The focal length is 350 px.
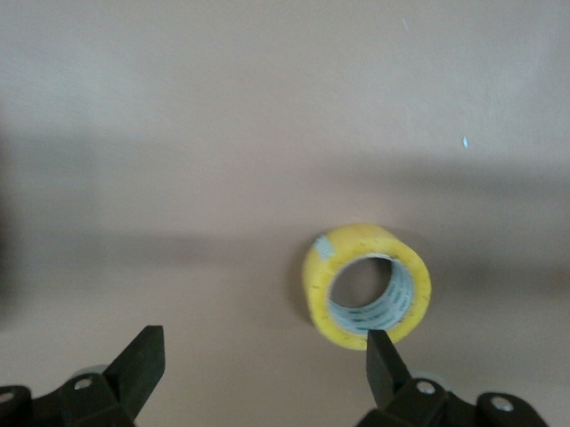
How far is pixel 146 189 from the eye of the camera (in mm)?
312

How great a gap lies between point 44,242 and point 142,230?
0.091 metres

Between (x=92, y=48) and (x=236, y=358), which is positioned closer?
(x=92, y=48)

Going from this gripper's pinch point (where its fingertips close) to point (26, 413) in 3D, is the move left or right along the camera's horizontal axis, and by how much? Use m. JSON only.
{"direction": "left", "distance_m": 0.065}

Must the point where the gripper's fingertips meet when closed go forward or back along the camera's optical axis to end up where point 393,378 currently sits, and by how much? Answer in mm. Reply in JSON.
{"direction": "back", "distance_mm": 50}

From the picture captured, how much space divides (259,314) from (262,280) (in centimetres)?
3.7

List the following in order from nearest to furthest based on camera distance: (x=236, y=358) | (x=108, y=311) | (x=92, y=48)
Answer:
(x=92, y=48) < (x=108, y=311) < (x=236, y=358)

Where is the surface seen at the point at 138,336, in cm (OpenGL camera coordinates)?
(-6.0, -4.8, -13.8)

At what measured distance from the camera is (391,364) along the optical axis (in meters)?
0.121

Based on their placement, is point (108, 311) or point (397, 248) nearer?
point (397, 248)

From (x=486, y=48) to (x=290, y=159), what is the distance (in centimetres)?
19.9

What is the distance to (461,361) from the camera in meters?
0.379

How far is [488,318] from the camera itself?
1.211 ft

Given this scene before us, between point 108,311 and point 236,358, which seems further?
point 236,358

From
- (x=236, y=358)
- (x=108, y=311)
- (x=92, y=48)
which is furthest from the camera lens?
(x=236, y=358)

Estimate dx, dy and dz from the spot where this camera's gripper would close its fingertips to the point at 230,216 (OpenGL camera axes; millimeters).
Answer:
(-44, 63, -160)

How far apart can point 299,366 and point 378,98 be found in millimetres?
282

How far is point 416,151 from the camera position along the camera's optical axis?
0.321 metres

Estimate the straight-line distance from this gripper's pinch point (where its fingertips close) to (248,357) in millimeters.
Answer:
216

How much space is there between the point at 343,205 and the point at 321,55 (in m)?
0.134

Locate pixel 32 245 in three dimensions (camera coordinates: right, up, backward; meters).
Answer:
(-0.236, -0.026, -0.316)

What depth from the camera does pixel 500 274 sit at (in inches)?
14.09

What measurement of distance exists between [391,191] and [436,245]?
0.247 ft

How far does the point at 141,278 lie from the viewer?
0.332m

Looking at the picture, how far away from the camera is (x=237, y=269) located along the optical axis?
0.337 metres

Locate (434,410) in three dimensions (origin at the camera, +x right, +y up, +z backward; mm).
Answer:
(41, -54, -95)

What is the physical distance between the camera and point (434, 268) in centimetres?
35.1
